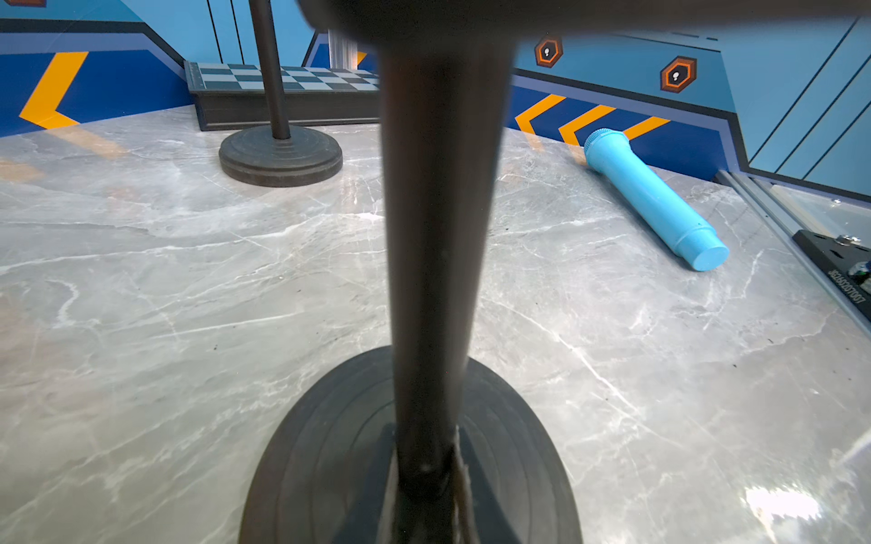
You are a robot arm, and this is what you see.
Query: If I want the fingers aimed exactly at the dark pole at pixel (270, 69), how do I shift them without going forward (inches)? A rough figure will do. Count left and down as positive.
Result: +5, -4
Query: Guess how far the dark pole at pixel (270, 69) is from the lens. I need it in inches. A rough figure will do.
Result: 10
